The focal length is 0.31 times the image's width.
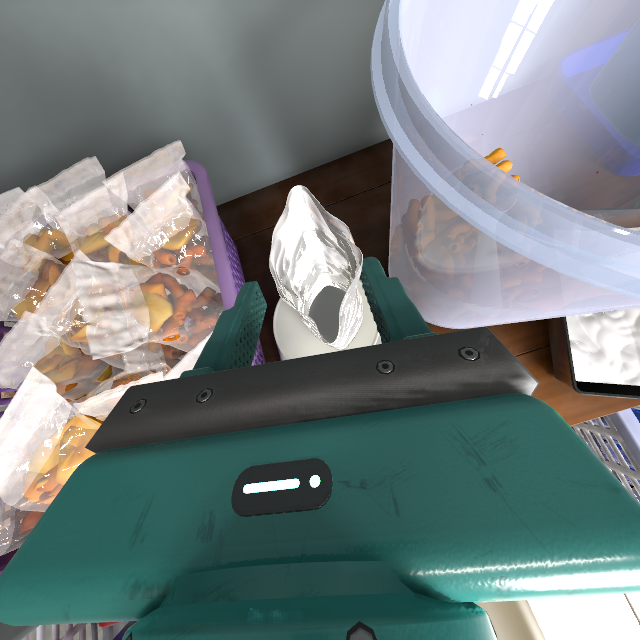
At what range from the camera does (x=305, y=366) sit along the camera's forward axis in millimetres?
66

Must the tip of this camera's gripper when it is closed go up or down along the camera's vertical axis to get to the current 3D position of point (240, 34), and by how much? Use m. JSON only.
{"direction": "up", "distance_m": 0.237}

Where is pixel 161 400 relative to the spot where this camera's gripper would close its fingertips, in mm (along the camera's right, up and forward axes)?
(-40, -47, -84)

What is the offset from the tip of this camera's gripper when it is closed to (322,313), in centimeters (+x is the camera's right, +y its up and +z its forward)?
(0.9, -1.6, 11.8)

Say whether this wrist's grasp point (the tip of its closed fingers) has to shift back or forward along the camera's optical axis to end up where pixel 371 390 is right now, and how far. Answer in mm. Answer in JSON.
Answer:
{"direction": "back", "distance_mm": 95}

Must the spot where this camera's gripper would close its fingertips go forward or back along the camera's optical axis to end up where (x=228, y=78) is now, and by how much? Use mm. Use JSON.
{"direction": "forward", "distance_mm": 86}

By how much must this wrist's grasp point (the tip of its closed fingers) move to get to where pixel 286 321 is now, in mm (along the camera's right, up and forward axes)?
(-33, -26, 122)

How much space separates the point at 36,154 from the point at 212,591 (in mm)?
417

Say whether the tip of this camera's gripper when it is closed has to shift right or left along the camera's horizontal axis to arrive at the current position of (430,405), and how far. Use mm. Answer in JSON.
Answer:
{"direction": "right", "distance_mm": 30}

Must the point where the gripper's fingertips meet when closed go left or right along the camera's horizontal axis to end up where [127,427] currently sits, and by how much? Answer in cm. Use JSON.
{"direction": "left", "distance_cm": 4.5}

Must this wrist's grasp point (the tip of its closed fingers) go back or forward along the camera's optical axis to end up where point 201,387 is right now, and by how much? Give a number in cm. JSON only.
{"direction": "back", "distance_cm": 8.3}

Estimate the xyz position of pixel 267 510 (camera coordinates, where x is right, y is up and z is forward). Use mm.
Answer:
(-9, -33, 40)

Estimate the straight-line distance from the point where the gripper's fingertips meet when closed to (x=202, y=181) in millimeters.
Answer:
191

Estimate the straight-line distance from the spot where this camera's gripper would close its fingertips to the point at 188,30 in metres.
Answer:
0.256

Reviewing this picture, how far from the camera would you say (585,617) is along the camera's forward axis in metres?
0.506

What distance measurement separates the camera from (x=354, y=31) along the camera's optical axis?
0.233 meters

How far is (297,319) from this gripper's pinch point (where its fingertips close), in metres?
0.125

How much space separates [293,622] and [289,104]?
38.3cm

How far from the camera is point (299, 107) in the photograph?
280mm

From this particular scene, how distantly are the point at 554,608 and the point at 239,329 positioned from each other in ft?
3.097
